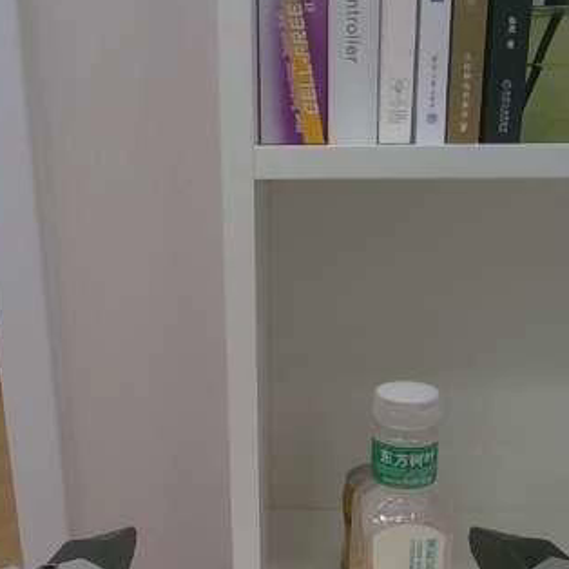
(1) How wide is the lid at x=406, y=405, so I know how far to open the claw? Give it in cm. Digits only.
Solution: 4.0
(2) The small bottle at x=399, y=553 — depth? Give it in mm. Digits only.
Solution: 435
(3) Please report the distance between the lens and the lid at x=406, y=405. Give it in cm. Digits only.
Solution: 42.3
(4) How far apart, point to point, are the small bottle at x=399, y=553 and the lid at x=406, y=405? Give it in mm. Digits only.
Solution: 92
